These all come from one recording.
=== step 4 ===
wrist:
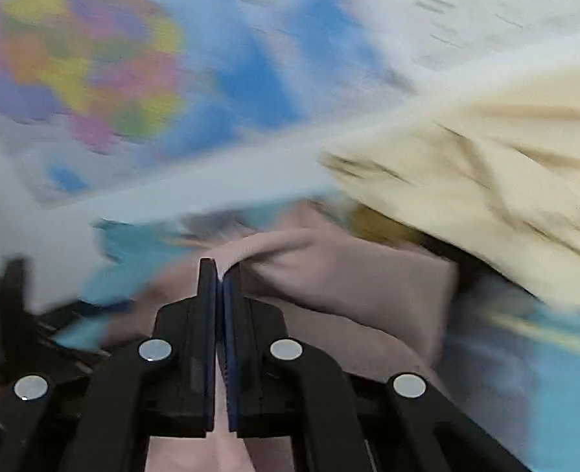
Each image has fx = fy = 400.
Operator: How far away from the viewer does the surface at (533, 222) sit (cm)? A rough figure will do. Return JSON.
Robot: {"answer_cm": 31}
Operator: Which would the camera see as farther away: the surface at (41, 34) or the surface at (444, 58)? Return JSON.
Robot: {"answer": "surface at (41, 34)"}
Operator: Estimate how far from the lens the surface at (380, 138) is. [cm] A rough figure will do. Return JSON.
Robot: {"answer_cm": 43}
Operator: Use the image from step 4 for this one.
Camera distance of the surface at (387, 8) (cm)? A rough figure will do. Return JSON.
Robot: {"answer_cm": 40}
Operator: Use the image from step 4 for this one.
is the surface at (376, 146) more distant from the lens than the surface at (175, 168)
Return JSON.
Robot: {"answer": false}
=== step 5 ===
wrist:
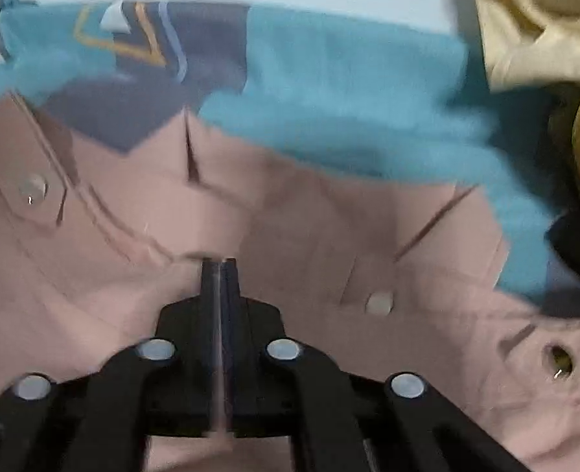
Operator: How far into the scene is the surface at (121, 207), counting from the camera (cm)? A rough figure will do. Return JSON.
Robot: {"answer_cm": 18}
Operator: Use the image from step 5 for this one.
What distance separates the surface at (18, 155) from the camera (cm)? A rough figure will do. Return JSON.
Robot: {"answer_cm": 16}
